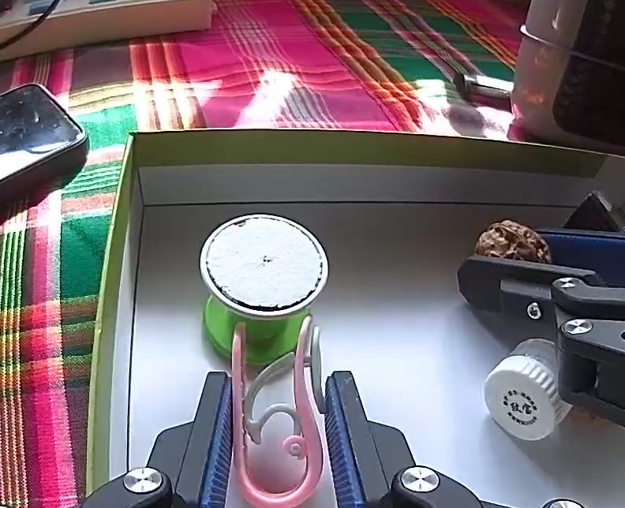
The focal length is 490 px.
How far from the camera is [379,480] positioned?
3.05 inches

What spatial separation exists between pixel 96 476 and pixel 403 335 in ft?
0.346

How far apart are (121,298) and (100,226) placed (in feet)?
0.173

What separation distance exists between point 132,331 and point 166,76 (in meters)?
0.165

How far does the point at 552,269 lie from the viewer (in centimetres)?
13.6

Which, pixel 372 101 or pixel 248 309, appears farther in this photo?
pixel 372 101

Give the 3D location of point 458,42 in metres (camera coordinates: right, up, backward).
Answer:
(0.116, 0.165, -0.345)

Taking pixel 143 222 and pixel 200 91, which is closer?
pixel 143 222

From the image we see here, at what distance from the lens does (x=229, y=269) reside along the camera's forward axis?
12.4cm

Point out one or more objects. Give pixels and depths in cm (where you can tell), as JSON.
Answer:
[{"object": "pink clip", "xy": [277, 437], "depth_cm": 12.1}, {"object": "shallow box", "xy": [119, 279]}, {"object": "green spool", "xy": [263, 279], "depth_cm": 12.4}]

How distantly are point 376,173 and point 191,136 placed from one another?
0.070 m

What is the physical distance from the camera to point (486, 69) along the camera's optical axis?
31.9 cm

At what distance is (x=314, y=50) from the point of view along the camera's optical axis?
0.292m

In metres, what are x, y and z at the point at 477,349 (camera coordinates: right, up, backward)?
(0.057, -0.032, -0.158)

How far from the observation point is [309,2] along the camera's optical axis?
13.85 inches

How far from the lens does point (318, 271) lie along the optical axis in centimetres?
12.9

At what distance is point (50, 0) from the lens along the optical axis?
0.845 ft

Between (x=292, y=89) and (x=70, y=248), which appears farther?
(x=292, y=89)
